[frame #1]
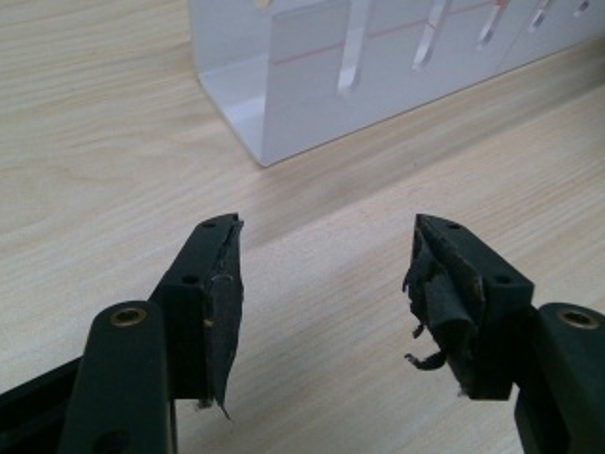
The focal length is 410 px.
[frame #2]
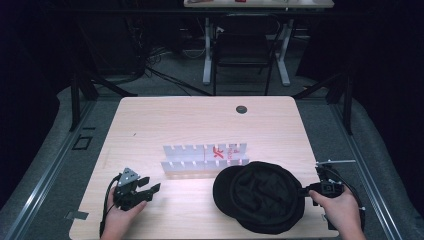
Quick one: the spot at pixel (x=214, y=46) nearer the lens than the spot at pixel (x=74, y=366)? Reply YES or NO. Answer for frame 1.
NO
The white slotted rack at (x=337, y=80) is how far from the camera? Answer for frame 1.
Its depth is about 15.4 cm.
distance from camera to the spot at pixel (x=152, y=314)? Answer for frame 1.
Looks like 6.9 cm.
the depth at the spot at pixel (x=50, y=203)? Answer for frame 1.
It's roughly 15.2 cm from the lens.
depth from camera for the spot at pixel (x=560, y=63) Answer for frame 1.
24.9 cm or so.
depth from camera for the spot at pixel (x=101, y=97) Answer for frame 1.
I'd estimate 18.3 cm.
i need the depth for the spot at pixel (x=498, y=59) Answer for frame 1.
The spot at pixel (x=498, y=59) sits about 21.1 cm away.
